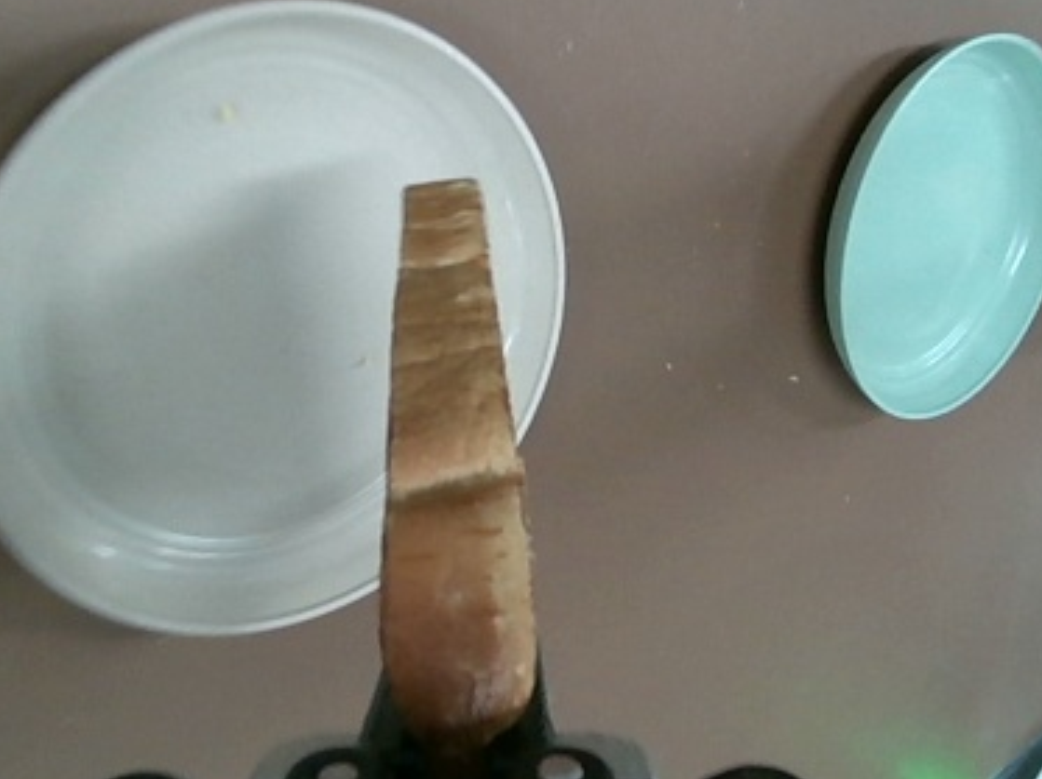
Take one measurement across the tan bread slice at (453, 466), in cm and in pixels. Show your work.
Physical size ~ 1.7 cm
Edges: (389, 466), (521, 466)
Size in pixels = 521 - 389 = 132 px
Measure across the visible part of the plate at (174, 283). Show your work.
Physical size ~ 20.6 cm
Edges: (15, 554), (476, 68)
Size in pixels = sqrt((476 - 15)**2 + (554 - 68)**2) = 670 px
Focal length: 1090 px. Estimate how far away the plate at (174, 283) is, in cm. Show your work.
Distance = focal length * physical size / size in pixels = 1090 * 20.6 / 670 = 33.5 cm
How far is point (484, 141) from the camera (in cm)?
38.1
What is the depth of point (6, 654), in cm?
33.4
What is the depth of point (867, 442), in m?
0.60
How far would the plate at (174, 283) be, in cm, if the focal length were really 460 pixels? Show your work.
Distance = focal length * physical size / size in pixels = 460 * 20.6 / 670 = 14.1 cm
